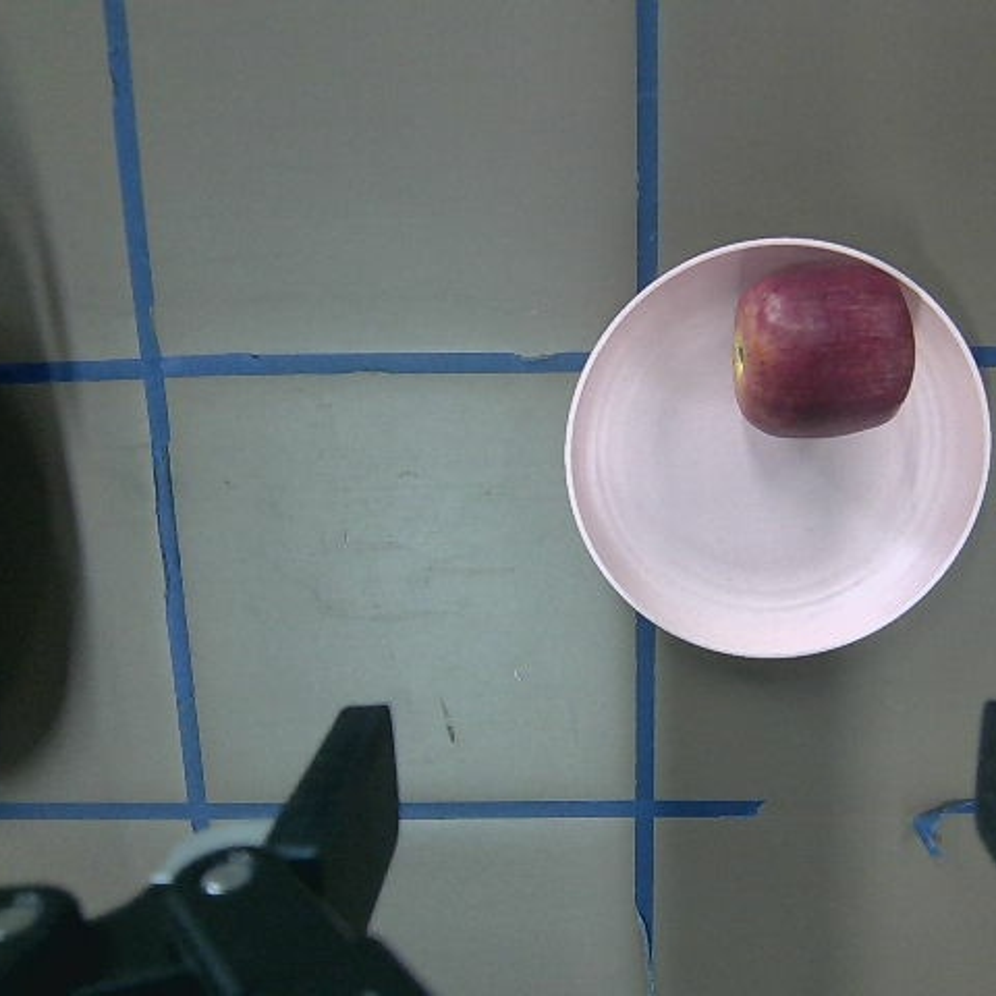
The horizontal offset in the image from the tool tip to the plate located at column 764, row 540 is 0.055m to the right.
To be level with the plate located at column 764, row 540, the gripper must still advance 0.314m.
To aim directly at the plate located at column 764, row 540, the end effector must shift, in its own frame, down.
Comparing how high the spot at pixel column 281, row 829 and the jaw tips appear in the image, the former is lower.
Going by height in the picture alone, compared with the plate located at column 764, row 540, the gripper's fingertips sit lower.
